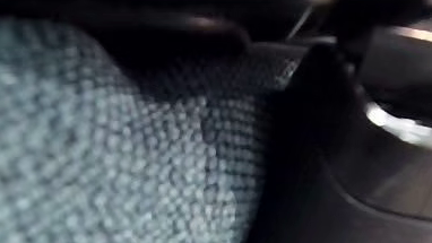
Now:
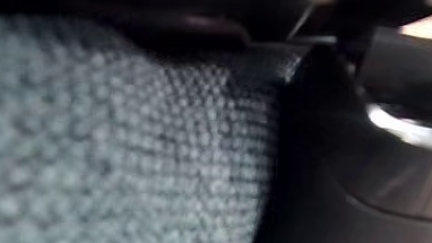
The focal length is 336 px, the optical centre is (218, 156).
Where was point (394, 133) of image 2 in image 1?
moved
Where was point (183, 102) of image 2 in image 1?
moved
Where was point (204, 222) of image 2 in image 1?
moved
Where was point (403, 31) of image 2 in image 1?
moved
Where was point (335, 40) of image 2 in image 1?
on the gripper
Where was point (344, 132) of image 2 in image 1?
on the gripper
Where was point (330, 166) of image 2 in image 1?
on the gripper
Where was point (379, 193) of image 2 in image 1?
on the gripper
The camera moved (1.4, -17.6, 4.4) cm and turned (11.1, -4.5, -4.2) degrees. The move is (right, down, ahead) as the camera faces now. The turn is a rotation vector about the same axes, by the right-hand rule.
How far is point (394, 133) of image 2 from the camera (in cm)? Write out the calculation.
Match in image 1: it moved, so can't triangulate
Depth by eye ≈ 4.9 cm
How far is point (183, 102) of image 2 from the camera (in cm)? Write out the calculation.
Match in image 1: it moved, so can't triangulate
Depth by eye ≈ 5.5 cm
